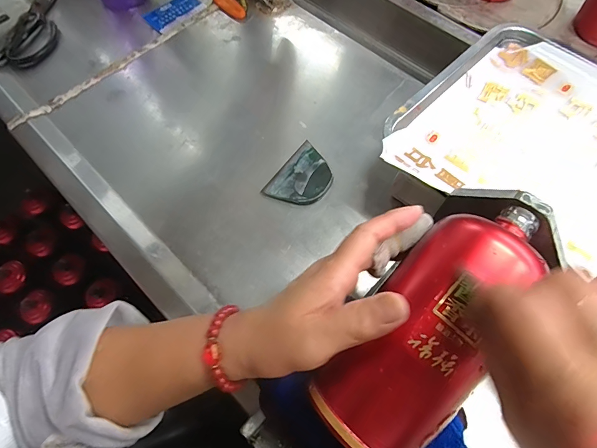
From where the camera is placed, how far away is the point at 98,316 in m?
0.269

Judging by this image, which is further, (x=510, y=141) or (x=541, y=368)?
(x=510, y=141)

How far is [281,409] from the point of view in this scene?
0.912 ft

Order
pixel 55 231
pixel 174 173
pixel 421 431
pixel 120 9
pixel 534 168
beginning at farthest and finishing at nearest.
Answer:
pixel 55 231, pixel 174 173, pixel 120 9, pixel 534 168, pixel 421 431

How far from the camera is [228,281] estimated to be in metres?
0.360

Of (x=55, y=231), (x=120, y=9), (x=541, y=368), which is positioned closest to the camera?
(x=541, y=368)

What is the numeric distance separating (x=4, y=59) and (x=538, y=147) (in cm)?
68.9

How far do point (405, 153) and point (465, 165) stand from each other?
0.223 ft

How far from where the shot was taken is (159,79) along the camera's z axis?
0.558 m

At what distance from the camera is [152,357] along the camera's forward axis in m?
0.235

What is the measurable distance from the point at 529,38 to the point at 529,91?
0.241ft

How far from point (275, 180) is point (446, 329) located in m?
0.252

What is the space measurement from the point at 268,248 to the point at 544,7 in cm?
49.9

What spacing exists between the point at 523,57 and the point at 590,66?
7.1 cm

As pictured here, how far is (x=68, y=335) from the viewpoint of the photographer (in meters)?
0.254

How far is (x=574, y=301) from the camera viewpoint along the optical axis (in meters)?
0.143

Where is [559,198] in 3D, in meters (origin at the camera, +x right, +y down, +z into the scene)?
(0.248, -0.024, 0.339)

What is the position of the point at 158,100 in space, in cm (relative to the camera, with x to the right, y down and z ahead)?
(-22.8, -20.2, 58.2)

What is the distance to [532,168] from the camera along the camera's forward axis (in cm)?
35.3

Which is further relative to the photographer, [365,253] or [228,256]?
[228,256]

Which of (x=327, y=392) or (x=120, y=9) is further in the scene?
(x=120, y=9)

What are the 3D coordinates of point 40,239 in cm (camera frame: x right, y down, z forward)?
(-61.9, 3.7, 85.8)

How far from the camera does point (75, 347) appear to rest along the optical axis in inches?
9.59
